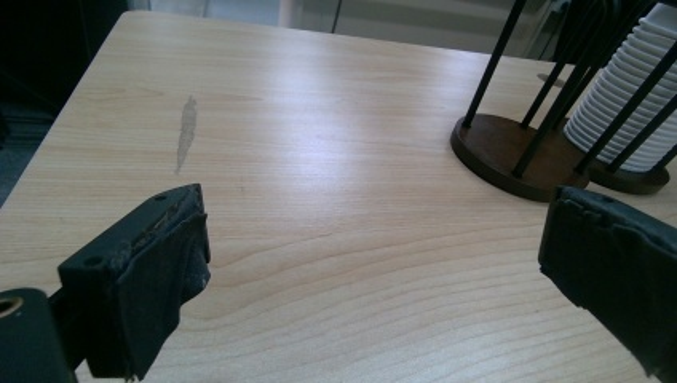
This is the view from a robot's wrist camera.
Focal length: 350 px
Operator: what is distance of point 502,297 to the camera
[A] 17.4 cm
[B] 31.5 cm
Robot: A
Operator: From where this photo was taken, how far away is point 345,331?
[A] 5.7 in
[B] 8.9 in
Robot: A
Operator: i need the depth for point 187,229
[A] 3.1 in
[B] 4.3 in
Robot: A
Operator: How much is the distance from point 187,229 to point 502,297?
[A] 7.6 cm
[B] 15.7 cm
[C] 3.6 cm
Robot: B
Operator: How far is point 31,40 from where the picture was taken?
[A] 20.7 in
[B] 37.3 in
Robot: B
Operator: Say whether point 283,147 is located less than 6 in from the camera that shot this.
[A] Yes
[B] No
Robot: B
